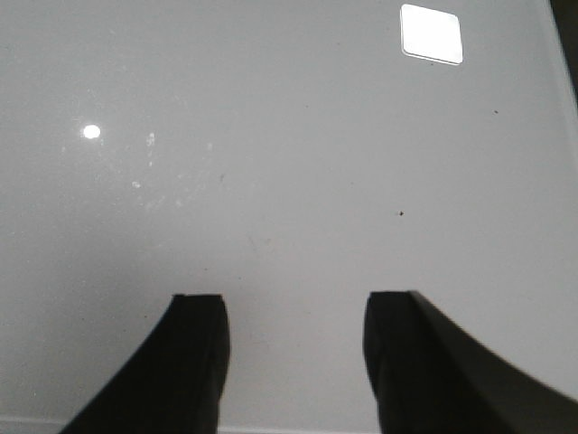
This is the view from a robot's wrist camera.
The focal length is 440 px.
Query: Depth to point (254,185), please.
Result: 35.3 centimeters
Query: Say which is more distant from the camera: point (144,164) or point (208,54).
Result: point (208,54)
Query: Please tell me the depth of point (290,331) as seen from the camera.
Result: 31.4 centimeters
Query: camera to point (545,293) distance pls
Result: 37.0 centimeters
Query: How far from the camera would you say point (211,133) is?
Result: 36.3 centimeters
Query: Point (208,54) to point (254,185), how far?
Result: 13.2 centimeters
